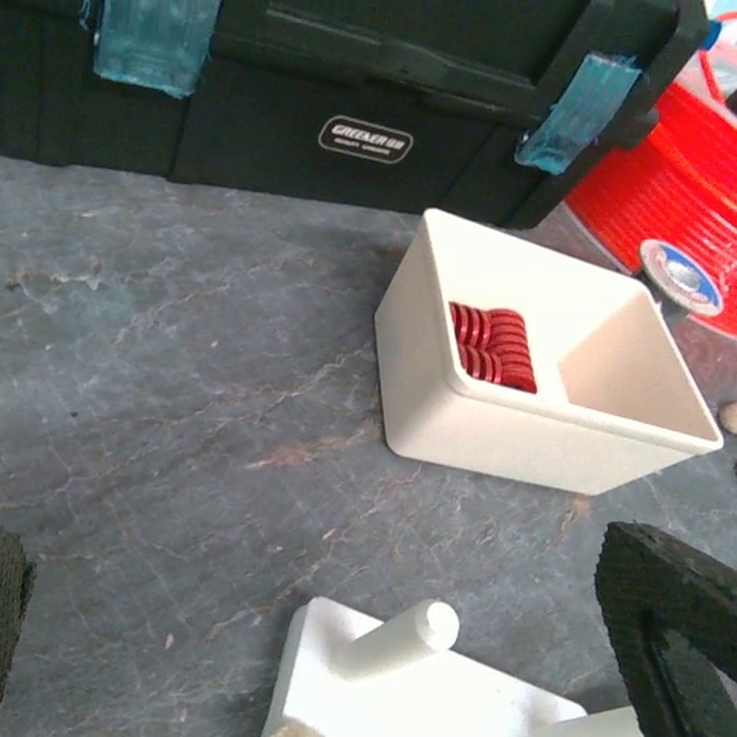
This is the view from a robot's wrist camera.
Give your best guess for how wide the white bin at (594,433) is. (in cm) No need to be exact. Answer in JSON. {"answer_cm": 17}
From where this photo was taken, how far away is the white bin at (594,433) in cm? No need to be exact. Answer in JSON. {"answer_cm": 27}
